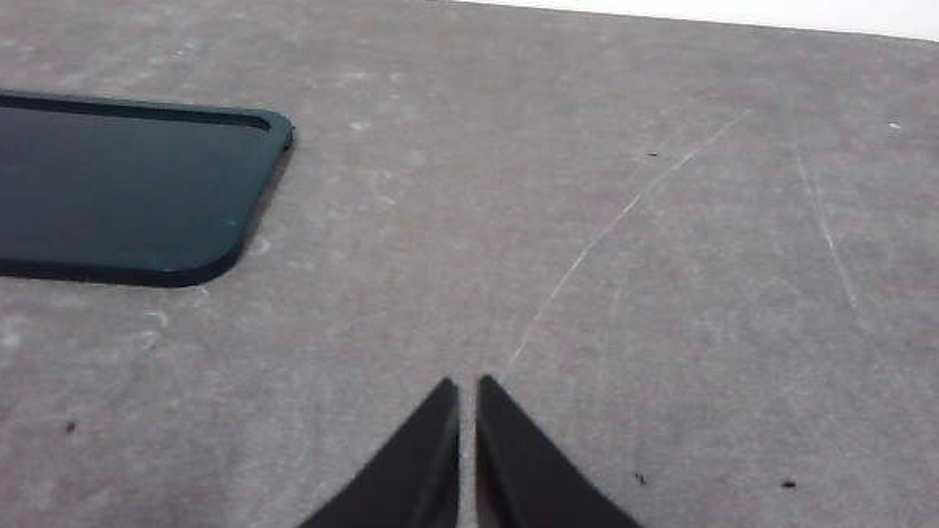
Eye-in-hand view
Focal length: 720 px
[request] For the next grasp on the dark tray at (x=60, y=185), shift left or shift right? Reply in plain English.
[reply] Left, as far as I can tell.
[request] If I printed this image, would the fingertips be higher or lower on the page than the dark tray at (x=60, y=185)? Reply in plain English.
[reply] The fingertips are lower in the image.
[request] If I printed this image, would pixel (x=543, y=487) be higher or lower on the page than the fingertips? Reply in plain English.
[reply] Pixel (x=543, y=487) is lower in the image.
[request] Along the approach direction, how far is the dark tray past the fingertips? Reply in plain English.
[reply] 24 cm.
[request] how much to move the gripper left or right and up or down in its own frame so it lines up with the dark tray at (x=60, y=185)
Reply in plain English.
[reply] Move the gripper 20 cm left and 4 cm down.
